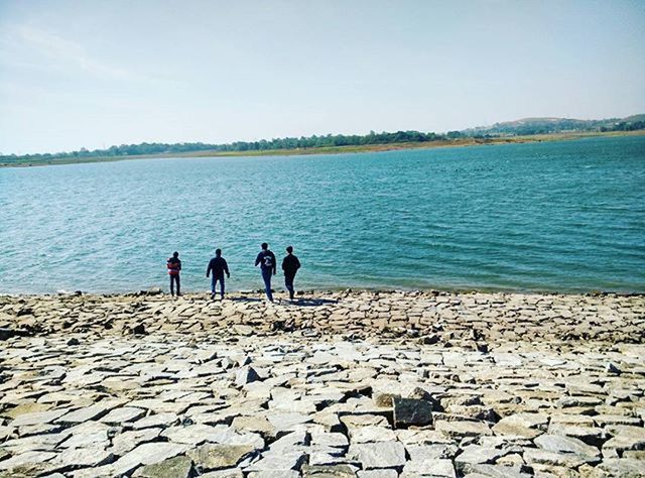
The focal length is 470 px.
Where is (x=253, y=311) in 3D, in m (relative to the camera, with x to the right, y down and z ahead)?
(-2.22, 2.32, 15.16)

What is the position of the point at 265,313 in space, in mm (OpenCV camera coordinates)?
(-1808, 2352, 14969)

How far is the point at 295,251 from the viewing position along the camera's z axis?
2770 cm

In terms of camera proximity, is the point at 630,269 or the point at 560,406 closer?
the point at 560,406

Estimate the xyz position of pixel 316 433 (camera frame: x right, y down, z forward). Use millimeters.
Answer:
(-66, 2304, 5598)

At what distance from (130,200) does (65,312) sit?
53.8 meters

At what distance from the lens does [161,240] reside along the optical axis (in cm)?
3309

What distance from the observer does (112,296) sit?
19.1 m

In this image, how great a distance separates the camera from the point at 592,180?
55.2 metres

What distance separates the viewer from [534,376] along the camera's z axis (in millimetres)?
8320

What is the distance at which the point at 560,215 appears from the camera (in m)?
34.4

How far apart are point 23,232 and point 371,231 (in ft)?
95.7

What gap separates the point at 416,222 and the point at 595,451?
99.4ft

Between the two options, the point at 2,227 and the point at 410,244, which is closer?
the point at 410,244

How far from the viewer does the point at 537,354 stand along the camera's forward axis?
34.5 feet

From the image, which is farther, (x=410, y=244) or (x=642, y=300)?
(x=410, y=244)

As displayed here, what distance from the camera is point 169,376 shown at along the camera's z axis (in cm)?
796

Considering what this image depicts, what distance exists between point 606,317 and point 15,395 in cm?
1533

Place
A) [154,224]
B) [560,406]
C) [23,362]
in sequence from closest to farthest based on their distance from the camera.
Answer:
1. [560,406]
2. [23,362]
3. [154,224]

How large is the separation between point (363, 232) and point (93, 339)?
74.7 ft

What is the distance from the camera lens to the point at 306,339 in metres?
12.0

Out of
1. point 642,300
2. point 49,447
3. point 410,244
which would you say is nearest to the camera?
point 49,447

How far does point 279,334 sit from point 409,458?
7.89m
